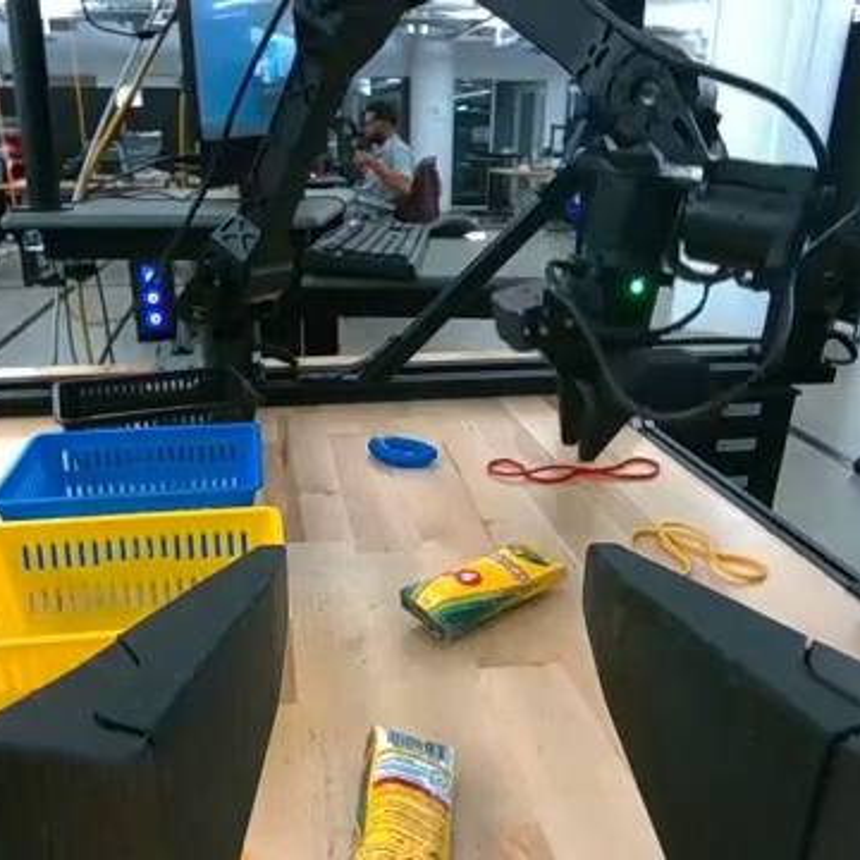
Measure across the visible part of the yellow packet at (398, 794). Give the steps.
Real size ≈ 3.2 cm
Endpoints: (362, 792), (450, 797)
Size in pixels = √((450 − 362)² + (797 − 792)²) = 88 px
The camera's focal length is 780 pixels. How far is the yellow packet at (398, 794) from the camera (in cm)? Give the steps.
Depth = focal length × real size ÷ size in pixels = 780 × 3.2 ÷ 88 = 28.4 cm
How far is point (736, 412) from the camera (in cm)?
81.7
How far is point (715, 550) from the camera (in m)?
0.486
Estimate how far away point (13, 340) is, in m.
4.526
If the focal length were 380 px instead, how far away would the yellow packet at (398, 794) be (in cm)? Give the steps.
Depth = focal length × real size ÷ size in pixels = 380 × 3.2 ÷ 88 = 13.8 cm
